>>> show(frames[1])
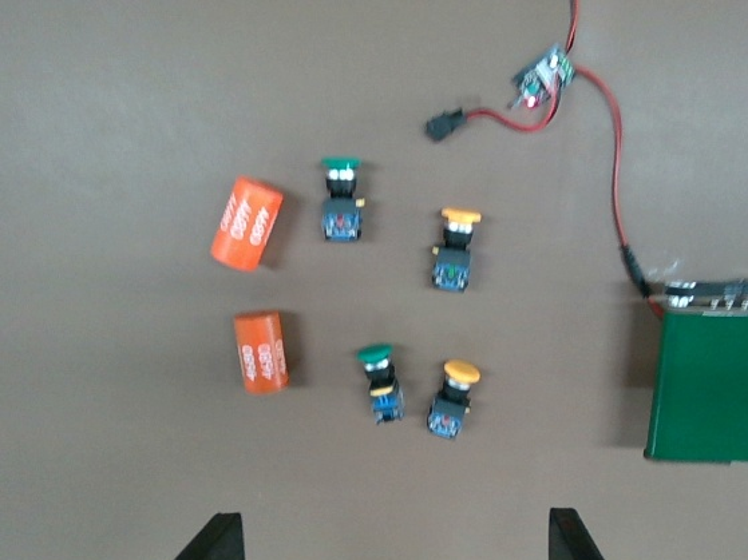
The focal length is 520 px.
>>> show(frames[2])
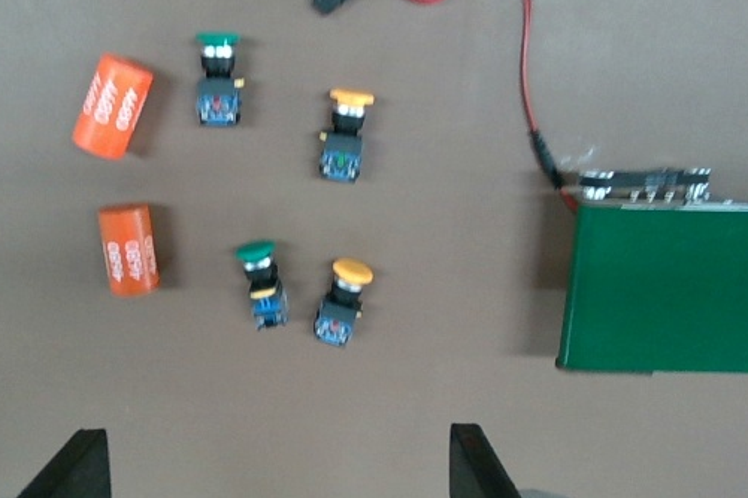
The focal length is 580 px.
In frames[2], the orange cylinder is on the left.
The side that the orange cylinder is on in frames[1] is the left.
